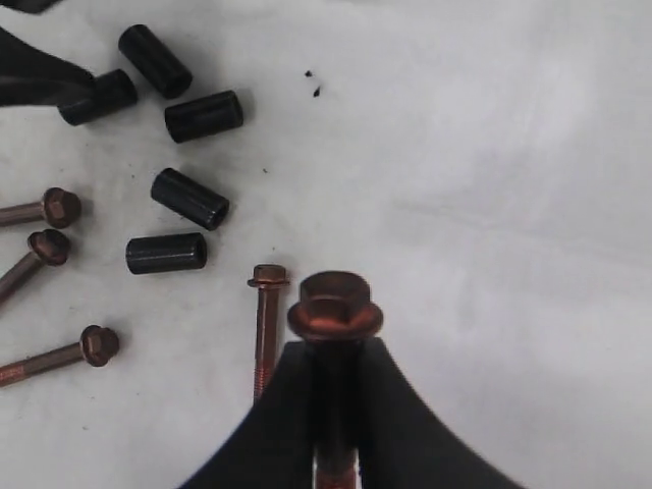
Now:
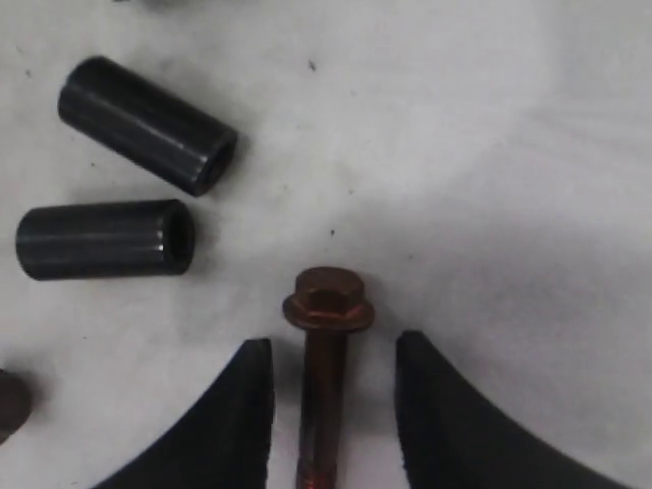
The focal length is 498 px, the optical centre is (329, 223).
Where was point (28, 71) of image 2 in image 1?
[133, 175]
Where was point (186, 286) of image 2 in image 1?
[201, 279]
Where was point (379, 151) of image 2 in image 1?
[296, 209]
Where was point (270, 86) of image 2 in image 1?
[245, 180]
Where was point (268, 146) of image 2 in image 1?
[244, 208]
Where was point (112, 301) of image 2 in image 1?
[164, 287]
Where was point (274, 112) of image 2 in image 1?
[247, 192]
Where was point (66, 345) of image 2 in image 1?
[139, 312]
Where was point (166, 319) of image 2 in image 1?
[191, 296]
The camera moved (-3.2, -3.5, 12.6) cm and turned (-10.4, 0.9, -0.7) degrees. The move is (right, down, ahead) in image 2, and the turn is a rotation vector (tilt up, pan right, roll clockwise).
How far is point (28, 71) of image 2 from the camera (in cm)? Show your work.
Same point in image 1: (133, 175)
Lens distortion: small
Corrected for the turn = (133, 175) rotated by (10.4, -0.9, 0.7) degrees = (118, 78)
Shift in x = 118 - 28 = 90 px
Pixels from centre = 118 - 329 = -211 px
Depth = (focal length * move right - pixels from centre * move ahead) / shift = (498 * (-3.2) - (-211) * 12.6) / 90 = (-1593.6 - (-2658.6)) / 90 = 1065 / 90 = 11.8 cm
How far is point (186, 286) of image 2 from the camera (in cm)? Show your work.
Same point in image 1: (201, 279)
Lens distortion: small
Corrected for the turn = (201, 279) rotated by (10.4, -0.9, 0.7) degrees = (193, 187)
Shift in y = 187 - 286 = -99 px
Pixels from centre = 187 - 223 = -36 px
Depth = (focal length * move down - pixels from centre * move ahead) / shift = (498 * (-3.5) - (-36) * 12.6) / (-99) = (-1743 - (-453.6)) / (-99) = -1289.4 / (-99) = 13.0 cm
